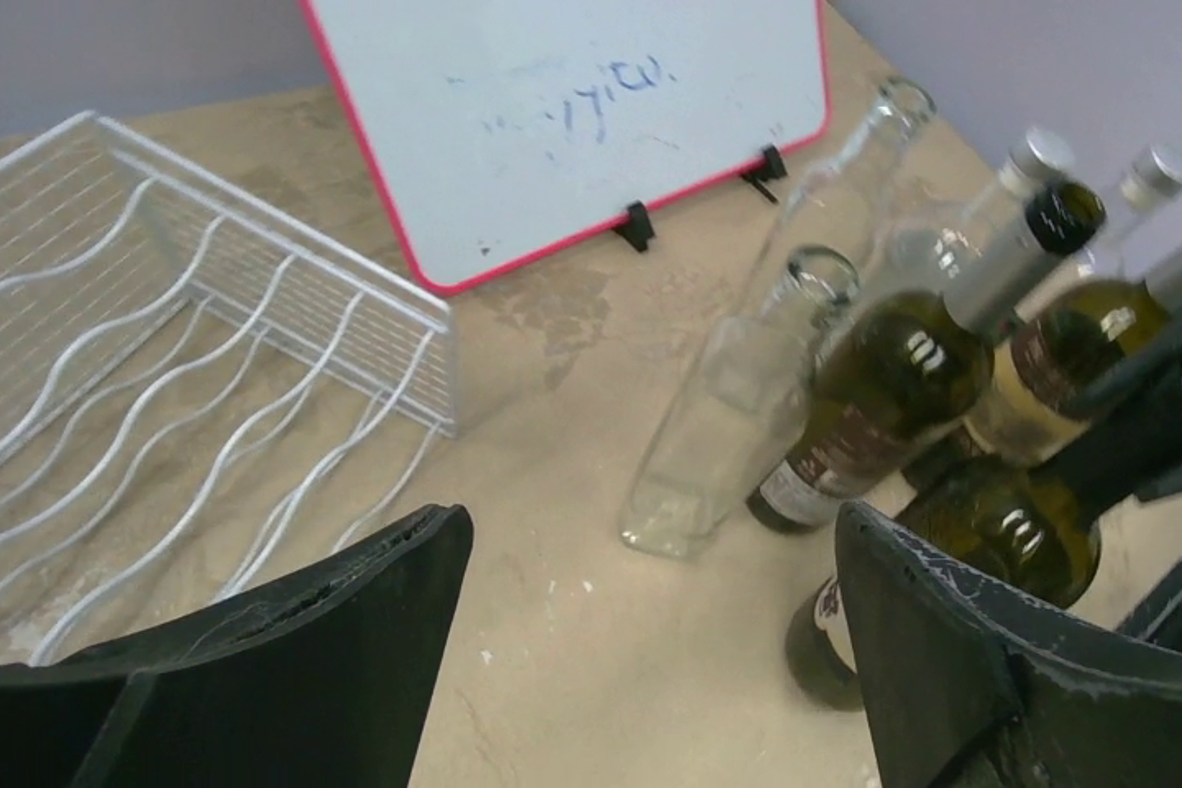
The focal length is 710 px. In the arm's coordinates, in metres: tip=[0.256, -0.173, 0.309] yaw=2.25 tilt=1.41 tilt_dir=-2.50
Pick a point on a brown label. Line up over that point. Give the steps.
Brown label: pixel (1044, 378)
Spot straight below the gripper: (546, 729)
Gap right in the picture ~ 0.260 m
Gap up in the picture ~ 0.178 m
Picture right, in the arm's axes = (cos(yaw), sin(yaw)) = (cos(2.25), sin(2.25)) = (-0.628, 0.778)
Picture up, in the arm's axes = (-sin(yaw), cos(yaw)) = (-0.778, -0.628)
Move = gap right * picture right + gap up * picture up = 0.260 * (-0.628, 0.778) + 0.178 * (-0.778, -0.628) = (-0.302, 0.090) m
Target = tip + move = (0.256, -0.173) + (-0.302, 0.090) = (-0.046, -0.083) m
Distance to move = sqrt((-0.302)**2 + 0.090**2) = 0.315 m
Lined up before moving (within 0.02 m)? 0.315 >= 0.02, so no
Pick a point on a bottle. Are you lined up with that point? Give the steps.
Bottle: pixel (898, 381)
Spot straight below the gripper: (546, 729)
Gap right in the picture ~ 0.139 m
Gap up in the picture ~ 0.132 m
Picture right, in the arm's axes = (cos(yaw), sin(yaw)) = (cos(2.25), sin(2.25)) = (-0.628, 0.778)
Picture up, in the arm's axes = (-sin(yaw), cos(yaw)) = (-0.778, -0.628)
Move = gap right * picture right + gap up * picture up = 0.139 * (-0.628, 0.778) + 0.132 * (-0.778, -0.628) = (-0.190, 0.025) m
Target = tip + move = (0.256, -0.173) + (-0.190, 0.025) = (0.066, -0.148) m
Distance to move = sqrt((-0.190)**2 + 0.025**2) = 0.192 m
Lined up (within 0.02 m)? 0.192 >= 0.02, so no
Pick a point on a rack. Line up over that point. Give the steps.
Rack: pixel (194, 332)
Spot straight below the gripper: (546, 729)
Gap right in the picture ~ -0.250 m
Gap up in the picture ~ 0.220 m
Picture right, in the arm's axes = (cos(yaw), sin(yaw)) = (cos(2.25), sin(2.25)) = (-0.628, 0.778)
Picture up, in the arm's axes = (-sin(yaw), cos(yaw)) = (-0.778, -0.628)
Move = gap right * picture right + gap up * picture up = -0.250 * (-0.628, 0.778) + 0.220 * (-0.778, -0.628) = (-0.014, -0.333) m
Target = tip + move = (0.256, -0.173) + (-0.014, -0.333) = (0.242, -0.506) m
Distance to move = sqrt((-0.014)**2 + (-0.333)**2) = 0.333 m
Lined up before moving (within 0.02 m)? 0.333 >= 0.02, so no
